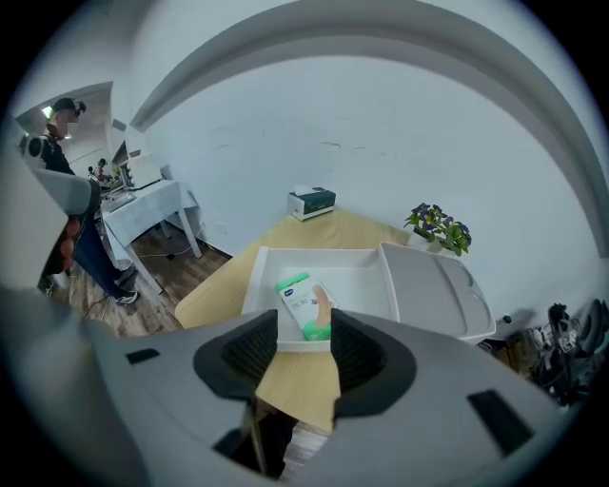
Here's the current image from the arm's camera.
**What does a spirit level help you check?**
Whether a surface is level

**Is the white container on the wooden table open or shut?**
Open

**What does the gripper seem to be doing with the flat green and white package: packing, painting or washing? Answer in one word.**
Packing

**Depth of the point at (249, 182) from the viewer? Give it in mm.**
712

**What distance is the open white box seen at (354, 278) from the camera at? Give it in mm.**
282

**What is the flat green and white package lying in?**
It is lying in the white box on the wooden table.

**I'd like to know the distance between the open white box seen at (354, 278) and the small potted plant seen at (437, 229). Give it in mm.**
290

